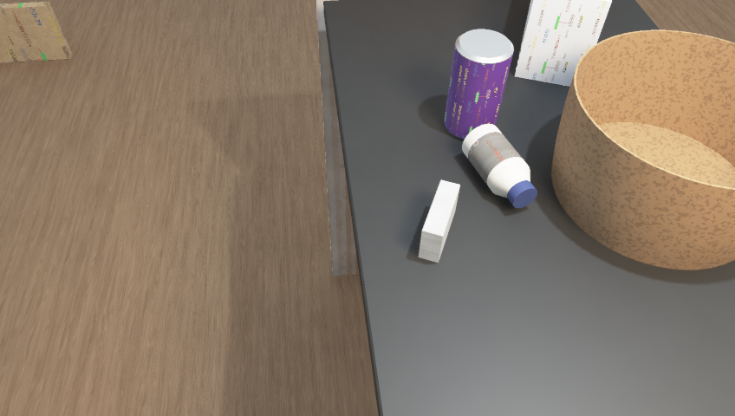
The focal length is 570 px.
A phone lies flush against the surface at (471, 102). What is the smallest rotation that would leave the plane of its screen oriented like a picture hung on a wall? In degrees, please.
0
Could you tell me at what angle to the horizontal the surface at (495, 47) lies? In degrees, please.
0
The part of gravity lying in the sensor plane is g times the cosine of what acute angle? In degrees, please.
49
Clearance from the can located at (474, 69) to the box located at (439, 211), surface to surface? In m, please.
0.12
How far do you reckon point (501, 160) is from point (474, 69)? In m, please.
0.11
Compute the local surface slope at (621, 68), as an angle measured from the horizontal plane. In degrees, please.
87
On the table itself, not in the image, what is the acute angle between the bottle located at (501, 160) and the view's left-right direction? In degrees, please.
68
